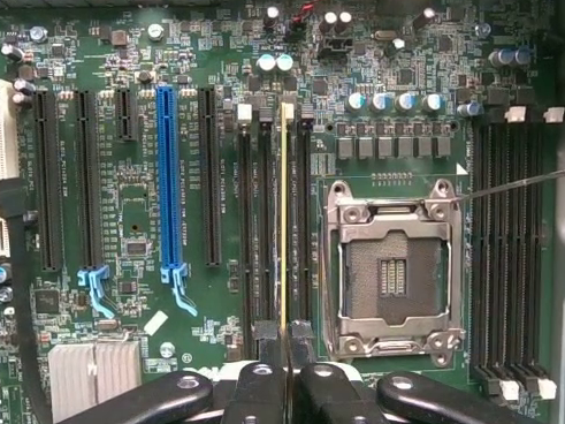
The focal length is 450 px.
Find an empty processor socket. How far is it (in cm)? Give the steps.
Position in the image: (391, 267)
Edge pixels: (392, 199), (392, 355)
Size in the image = 355 - 199 = 156 px
Physical size ≈ 8.4 cm
Distance from the camera = focal length * physical size / size in the image = 450 * 8.4 / 156 = 24.2 cm
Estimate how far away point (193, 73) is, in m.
0.233
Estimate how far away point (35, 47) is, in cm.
22.8
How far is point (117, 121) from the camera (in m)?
0.226
